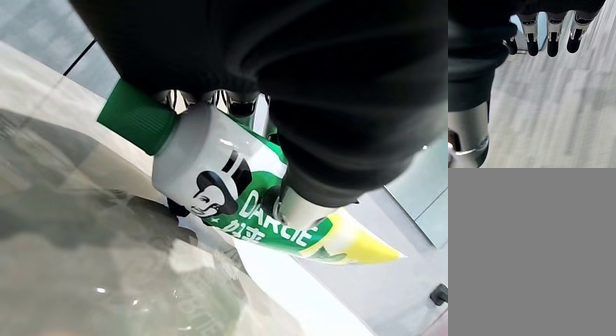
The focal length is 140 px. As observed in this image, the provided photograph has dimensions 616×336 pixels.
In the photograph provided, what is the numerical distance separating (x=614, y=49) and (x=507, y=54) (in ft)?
2.579

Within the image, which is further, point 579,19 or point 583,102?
point 583,102

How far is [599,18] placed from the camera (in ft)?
2.682

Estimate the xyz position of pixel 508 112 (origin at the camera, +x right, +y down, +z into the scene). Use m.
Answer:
(-0.166, 0.200, 1.022)

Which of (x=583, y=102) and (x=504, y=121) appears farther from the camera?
(x=504, y=121)

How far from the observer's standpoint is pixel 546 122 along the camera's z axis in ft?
2.648

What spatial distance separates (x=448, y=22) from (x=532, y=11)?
49 mm

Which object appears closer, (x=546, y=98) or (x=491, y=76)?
(x=491, y=76)

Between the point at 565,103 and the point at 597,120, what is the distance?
189 millimetres

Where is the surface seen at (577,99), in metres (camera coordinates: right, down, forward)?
(0.240, 0.083, 0.742)

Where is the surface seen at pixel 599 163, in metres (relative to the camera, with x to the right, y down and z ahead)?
(0.290, 0.342, 0.591)

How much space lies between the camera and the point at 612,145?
22.95 inches

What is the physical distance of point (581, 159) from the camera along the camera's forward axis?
0.638 m

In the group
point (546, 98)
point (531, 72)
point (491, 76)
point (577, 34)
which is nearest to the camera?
point (491, 76)

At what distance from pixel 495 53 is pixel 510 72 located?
1087 mm

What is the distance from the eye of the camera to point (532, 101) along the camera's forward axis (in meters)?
0.919

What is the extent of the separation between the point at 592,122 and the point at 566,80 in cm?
27.1

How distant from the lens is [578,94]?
2.441 ft

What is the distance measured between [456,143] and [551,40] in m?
0.137

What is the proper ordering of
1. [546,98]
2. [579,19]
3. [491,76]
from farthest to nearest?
[546,98] → [579,19] → [491,76]

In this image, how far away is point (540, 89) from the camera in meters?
0.908

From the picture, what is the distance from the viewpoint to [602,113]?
0.646m

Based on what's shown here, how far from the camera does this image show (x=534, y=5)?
0.077 m
